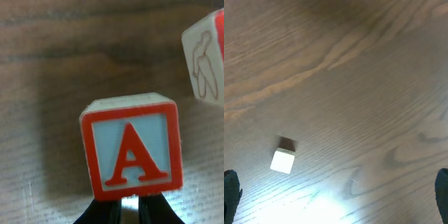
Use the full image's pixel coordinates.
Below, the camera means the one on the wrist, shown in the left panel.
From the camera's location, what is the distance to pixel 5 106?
92mm

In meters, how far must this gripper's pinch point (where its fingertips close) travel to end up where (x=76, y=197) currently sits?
0.025

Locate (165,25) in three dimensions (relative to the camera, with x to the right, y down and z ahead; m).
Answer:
(0.023, -0.037, 0.084)

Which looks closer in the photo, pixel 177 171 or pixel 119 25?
pixel 177 171

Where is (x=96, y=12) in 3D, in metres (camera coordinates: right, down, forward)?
(-0.006, -0.041, 0.084)

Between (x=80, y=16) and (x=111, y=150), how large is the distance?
0.058 metres

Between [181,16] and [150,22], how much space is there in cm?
1.3

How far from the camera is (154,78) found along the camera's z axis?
0.289 feet

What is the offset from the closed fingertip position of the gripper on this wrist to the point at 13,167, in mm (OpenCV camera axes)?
(-52, -8, 2)

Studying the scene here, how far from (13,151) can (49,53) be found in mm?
47

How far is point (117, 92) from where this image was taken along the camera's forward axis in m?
0.089

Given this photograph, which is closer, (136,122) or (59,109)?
(136,122)

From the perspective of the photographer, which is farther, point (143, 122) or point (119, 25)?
point (119, 25)

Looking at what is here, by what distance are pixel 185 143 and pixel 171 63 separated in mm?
38

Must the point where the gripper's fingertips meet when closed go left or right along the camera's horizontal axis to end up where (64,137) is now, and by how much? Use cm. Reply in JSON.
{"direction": "left", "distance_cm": 2.8}

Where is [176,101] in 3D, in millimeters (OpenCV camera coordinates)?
(29, -5, 90)

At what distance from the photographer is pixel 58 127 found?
9.3 centimetres

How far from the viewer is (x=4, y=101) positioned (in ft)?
0.300

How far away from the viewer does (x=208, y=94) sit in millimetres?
72

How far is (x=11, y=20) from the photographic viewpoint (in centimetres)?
8.6

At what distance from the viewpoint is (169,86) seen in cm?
8.8

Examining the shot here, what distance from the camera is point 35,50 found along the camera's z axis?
0.088 metres

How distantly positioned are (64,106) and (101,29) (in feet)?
0.121

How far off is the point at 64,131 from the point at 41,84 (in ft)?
0.075
